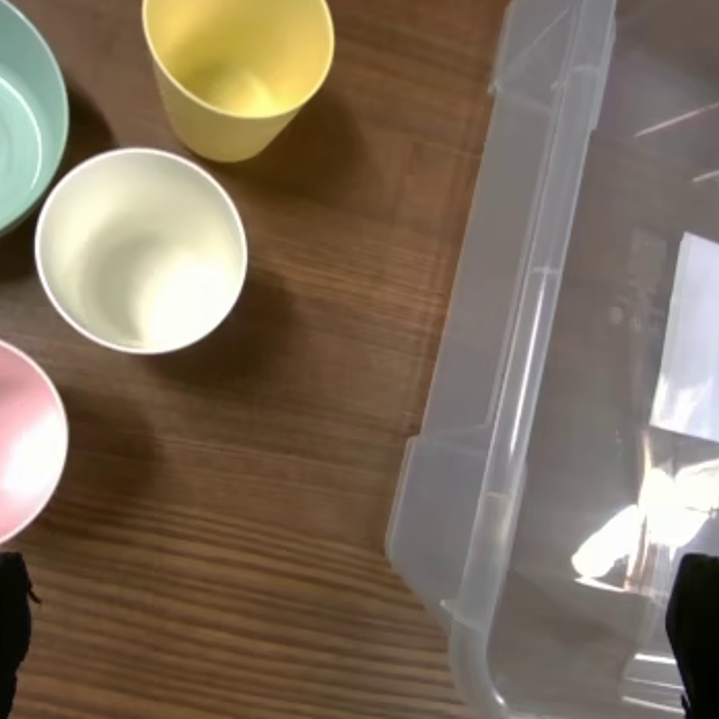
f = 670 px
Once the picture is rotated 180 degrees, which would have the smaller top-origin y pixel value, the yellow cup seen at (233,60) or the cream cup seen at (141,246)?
the cream cup
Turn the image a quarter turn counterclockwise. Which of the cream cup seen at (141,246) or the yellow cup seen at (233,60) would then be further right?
the cream cup
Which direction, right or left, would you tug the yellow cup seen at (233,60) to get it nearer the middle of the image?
right
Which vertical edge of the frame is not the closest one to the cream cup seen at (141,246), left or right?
right
